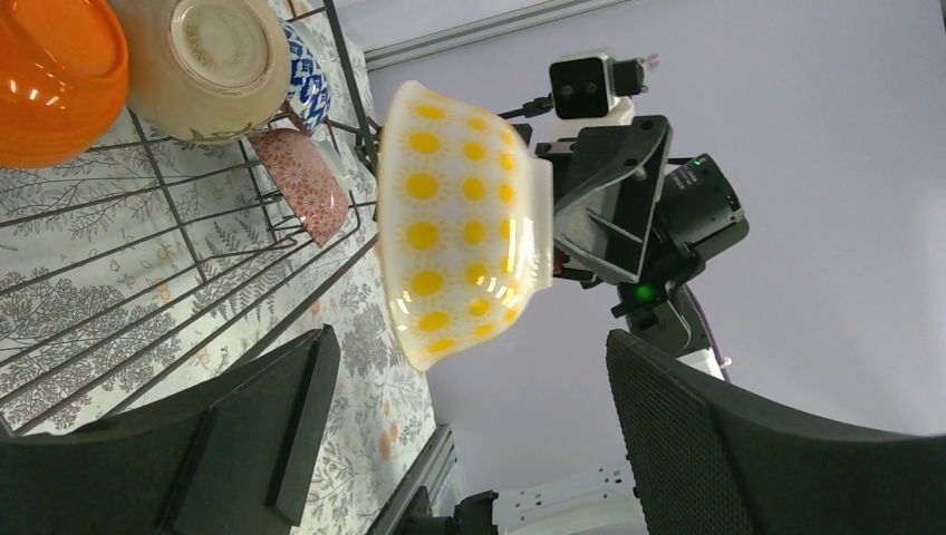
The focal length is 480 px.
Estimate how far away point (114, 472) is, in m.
0.058
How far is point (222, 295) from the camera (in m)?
0.407
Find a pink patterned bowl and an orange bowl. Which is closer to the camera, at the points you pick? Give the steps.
Pink patterned bowl: at (297, 166), depth: about 38.6 cm
Orange bowl: at (64, 64), depth: about 22.2 cm
Compare the depths: 22.2 < 38.6
Closer: orange bowl
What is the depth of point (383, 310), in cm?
74.9
